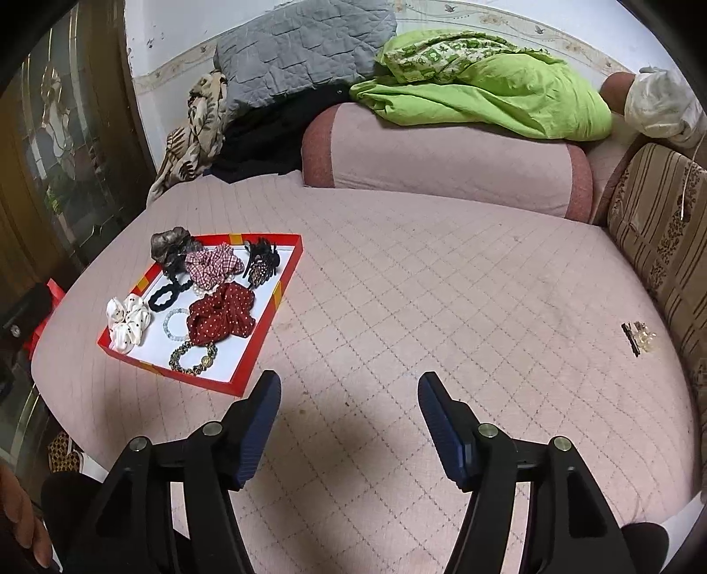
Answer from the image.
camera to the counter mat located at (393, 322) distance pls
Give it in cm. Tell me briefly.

I'd need a view that shows the counter mat, and this one doesn't.

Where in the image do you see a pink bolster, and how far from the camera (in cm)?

(446, 164), 54.5 cm

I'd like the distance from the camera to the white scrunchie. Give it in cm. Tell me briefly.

Estimated at 29.2 cm.

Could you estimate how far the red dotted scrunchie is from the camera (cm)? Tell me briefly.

29.8 cm.

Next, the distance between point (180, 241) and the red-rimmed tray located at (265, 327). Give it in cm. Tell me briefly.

It comes to 26.9 cm.

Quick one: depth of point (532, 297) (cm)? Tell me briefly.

Depth: 33.5 cm.

